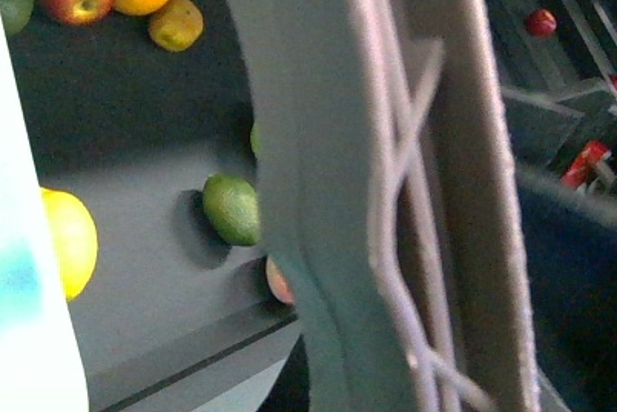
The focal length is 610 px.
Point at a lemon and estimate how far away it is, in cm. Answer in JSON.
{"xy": [69, 219], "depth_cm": 45.5}
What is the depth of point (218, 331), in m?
0.578
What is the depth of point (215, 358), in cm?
56.1
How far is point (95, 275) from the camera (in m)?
0.515
